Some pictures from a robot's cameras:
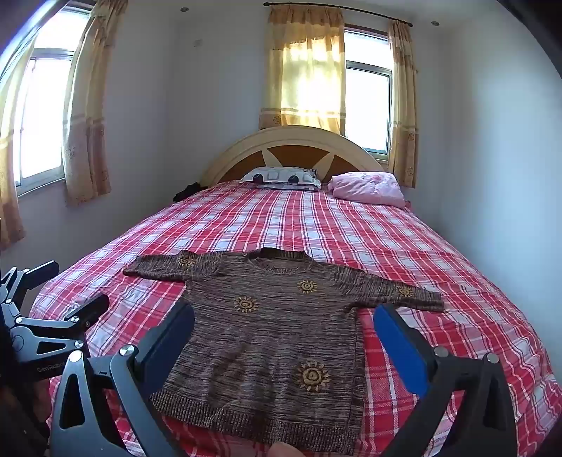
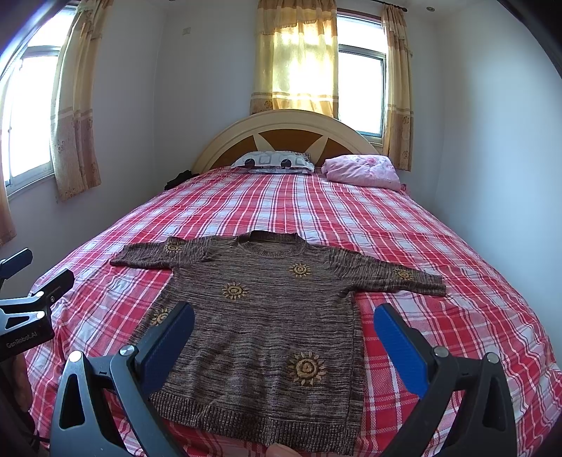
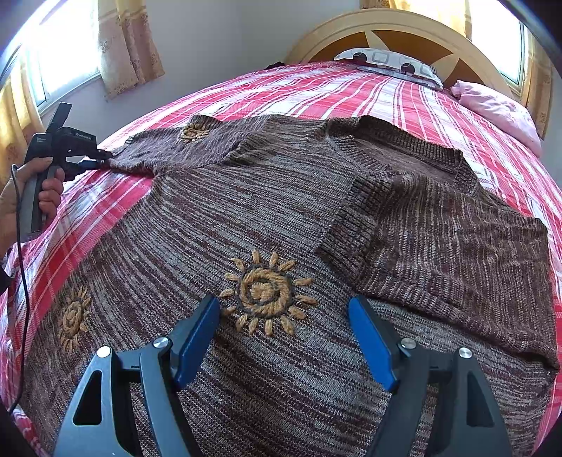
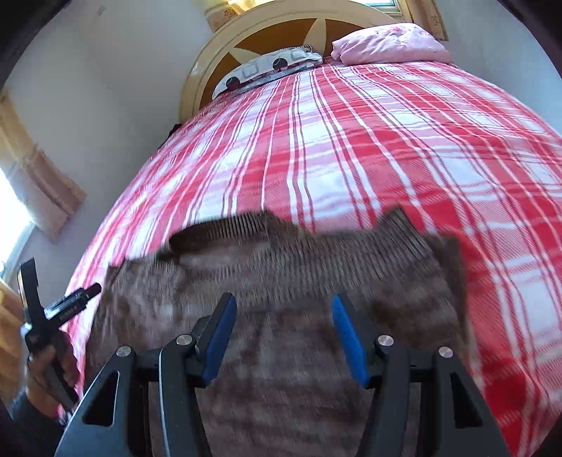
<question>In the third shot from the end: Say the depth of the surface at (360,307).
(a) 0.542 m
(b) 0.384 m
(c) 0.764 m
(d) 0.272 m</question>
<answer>b</answer>
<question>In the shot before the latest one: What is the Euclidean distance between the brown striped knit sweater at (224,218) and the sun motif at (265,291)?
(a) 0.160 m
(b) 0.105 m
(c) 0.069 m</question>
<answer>c</answer>
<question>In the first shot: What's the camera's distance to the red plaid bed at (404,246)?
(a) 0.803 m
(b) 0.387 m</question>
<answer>a</answer>
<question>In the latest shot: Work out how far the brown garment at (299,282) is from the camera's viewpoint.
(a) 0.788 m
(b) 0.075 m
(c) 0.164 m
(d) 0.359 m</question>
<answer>c</answer>
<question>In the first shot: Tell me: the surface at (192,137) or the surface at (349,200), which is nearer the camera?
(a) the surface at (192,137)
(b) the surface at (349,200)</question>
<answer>b</answer>
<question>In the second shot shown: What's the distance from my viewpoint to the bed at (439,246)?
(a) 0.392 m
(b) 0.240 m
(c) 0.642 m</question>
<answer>c</answer>
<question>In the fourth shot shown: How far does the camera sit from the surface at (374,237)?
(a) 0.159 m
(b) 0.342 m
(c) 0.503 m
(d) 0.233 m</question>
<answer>a</answer>
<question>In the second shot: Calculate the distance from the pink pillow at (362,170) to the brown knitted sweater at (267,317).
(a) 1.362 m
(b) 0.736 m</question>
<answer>a</answer>
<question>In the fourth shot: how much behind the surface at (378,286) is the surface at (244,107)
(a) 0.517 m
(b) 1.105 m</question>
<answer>a</answer>
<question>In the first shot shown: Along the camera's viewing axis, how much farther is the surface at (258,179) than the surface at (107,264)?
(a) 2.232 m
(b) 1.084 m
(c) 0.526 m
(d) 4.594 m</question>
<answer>b</answer>
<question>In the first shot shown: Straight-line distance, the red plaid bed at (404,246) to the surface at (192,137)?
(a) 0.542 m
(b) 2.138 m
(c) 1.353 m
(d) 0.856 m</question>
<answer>b</answer>
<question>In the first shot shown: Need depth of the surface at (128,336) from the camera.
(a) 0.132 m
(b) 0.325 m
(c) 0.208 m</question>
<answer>b</answer>
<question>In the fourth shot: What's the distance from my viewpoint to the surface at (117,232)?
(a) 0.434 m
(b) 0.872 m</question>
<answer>a</answer>
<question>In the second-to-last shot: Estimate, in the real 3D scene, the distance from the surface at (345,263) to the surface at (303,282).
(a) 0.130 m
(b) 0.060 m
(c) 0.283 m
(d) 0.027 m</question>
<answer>d</answer>
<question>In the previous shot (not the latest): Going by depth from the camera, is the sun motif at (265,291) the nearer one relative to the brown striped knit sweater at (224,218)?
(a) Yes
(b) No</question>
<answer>a</answer>
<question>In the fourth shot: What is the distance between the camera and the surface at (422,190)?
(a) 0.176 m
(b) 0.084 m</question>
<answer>a</answer>
